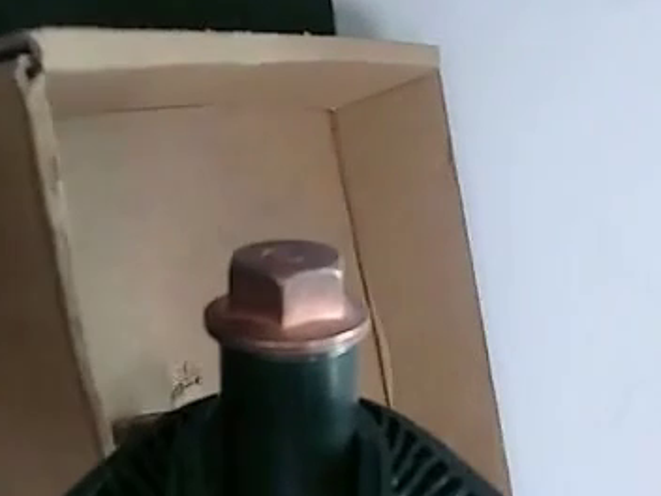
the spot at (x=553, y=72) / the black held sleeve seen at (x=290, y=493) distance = 18.1 centimeters
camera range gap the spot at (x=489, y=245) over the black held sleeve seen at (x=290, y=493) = 16.3 centimeters
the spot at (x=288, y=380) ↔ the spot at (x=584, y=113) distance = 17.5 centimeters
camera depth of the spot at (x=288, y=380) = 11.6 centimeters
